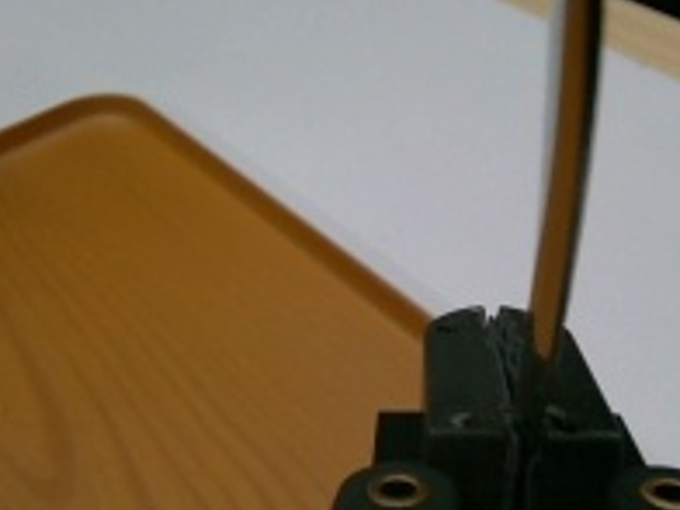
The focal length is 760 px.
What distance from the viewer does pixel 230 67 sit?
47.6cm

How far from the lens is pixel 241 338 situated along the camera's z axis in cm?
31.5

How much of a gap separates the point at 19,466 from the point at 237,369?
8.5 cm

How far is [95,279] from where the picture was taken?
0.349 m

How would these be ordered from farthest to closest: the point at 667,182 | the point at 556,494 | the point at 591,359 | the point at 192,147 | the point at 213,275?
the point at 192,147 → the point at 667,182 → the point at 213,275 → the point at 591,359 → the point at 556,494

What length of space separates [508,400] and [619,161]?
13.06 inches

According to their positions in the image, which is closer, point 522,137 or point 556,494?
point 556,494

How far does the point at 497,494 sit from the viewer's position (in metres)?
0.074

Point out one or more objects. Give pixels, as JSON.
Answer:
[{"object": "handle", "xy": [563, 137]}]

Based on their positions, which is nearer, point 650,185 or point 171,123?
point 650,185

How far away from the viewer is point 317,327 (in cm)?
31.4

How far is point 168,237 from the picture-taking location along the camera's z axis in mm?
364

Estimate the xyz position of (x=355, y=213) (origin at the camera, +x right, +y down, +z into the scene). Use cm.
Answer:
(0.8, -2.0, 37.1)

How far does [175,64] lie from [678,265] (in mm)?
322

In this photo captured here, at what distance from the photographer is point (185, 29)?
0.516 metres

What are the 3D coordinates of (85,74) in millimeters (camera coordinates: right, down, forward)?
(-154, -109, 485)

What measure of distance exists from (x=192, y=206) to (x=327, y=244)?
80 millimetres

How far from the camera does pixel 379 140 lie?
41.0cm
